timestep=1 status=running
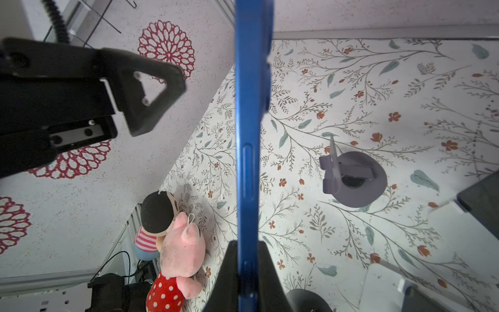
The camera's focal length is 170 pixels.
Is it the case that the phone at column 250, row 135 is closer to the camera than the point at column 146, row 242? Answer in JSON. {"answer": true}
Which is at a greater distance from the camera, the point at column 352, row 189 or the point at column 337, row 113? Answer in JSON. {"answer": "point at column 337, row 113"}
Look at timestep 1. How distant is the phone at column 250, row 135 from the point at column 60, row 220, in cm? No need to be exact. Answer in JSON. {"answer_cm": 78}
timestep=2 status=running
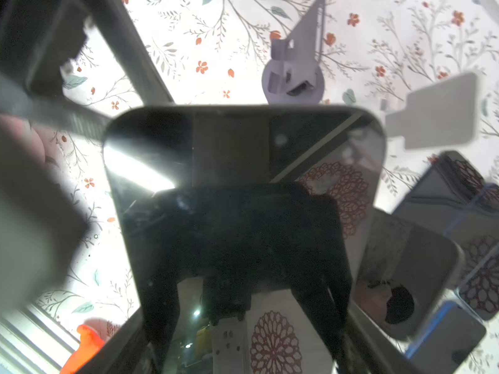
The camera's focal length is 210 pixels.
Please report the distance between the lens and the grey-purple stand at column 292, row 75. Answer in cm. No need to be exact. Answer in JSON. {"answer_cm": 21}
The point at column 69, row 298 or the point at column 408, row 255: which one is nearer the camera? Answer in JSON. {"answer": "point at column 408, row 255"}
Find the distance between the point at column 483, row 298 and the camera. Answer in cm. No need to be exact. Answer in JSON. {"answer_cm": 31}
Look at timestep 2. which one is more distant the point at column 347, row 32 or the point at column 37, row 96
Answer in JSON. {"answer": "point at column 347, row 32"}
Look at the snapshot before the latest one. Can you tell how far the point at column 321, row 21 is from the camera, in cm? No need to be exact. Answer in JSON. {"answer_cm": 44}
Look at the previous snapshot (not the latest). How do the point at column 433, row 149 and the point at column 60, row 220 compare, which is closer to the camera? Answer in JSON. {"answer": "point at column 433, row 149"}
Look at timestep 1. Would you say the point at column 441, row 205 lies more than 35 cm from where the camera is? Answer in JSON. {"answer": false}
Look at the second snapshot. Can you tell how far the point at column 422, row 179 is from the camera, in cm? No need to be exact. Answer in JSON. {"answer_cm": 29}
